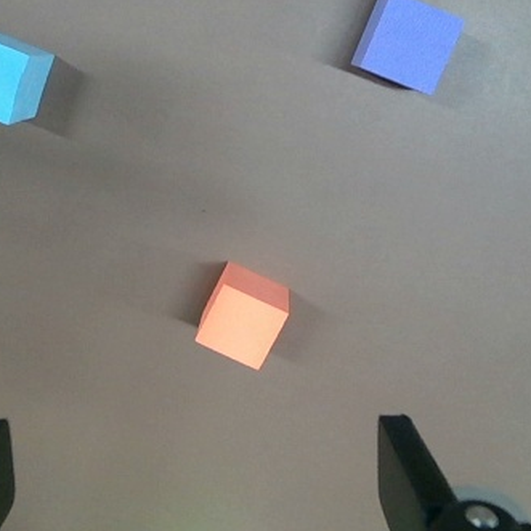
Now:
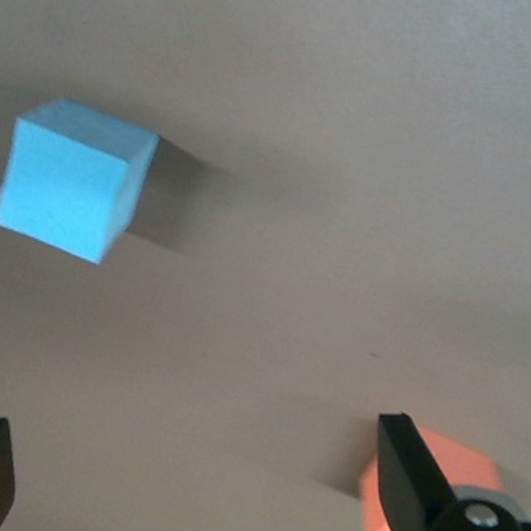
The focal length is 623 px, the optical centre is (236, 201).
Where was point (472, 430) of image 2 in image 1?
[274, 267]
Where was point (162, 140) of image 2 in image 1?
[58, 58]
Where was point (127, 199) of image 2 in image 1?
[32, 91]
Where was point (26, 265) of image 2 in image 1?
out of view
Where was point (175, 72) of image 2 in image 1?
[66, 12]
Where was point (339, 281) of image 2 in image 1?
[177, 156]
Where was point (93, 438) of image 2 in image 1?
[8, 290]
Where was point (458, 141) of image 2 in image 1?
[246, 57]
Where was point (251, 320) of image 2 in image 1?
[119, 188]
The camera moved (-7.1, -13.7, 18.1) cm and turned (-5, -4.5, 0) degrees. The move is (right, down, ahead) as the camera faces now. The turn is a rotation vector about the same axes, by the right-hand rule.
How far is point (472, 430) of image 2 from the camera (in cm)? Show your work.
Same point in image 1: (274, 267)
Lens distortion: small
With the camera's turn undone = (274, 267) rotated by (5, 4.5, 0) degrees = (323, 213)
Shift in y = 213 - 430 = -217 px
Pixels from centre = 213 - 201 = 12 px
Depth = (focal length × move down - pixels from centre × move ahead) / shift = (623 × (-13.7) - 12 × 18.1) / (-217) = (-8535.1 - 217.2) / (-217) = -8752.3 / (-217) = 40.3 cm
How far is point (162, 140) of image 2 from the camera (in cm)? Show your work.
Same point in image 1: (58, 58)
Lens distortion: small
With the camera's turn undone = (58, 58) rotated by (5, 4.5, 0) degrees = (106, 3)
Shift in y = 3 - 140 = -137 px
Pixels from centre = 3 - 201 = -198 px
Depth = (focal length × move down - pixels from centre × move ahead) / shift = (623 × (-13.7) - (-198) × 18.1) / (-137) = (-8535.1 - (-3583.8)) / (-137) = -4951.3 / (-137) = 36.1 cm
